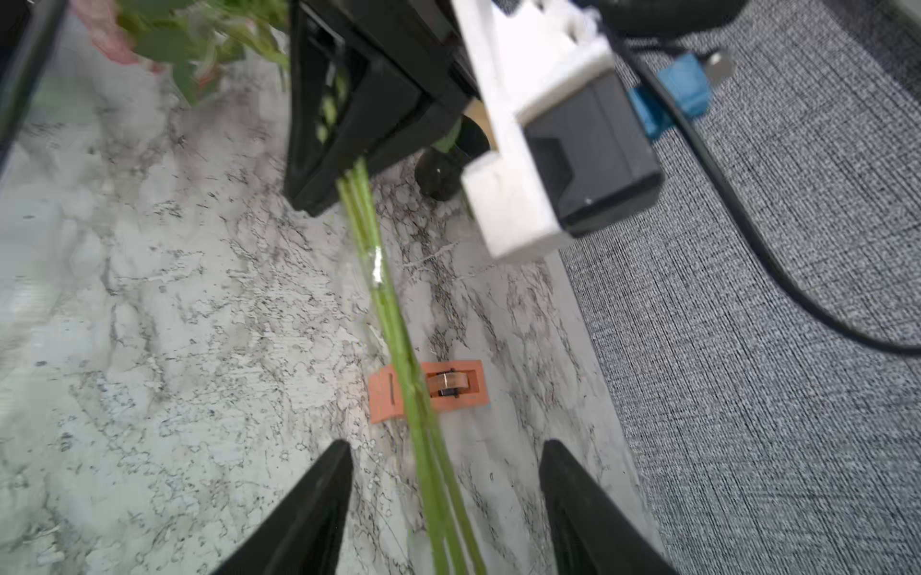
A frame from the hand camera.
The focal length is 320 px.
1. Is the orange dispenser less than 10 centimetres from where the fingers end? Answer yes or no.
no
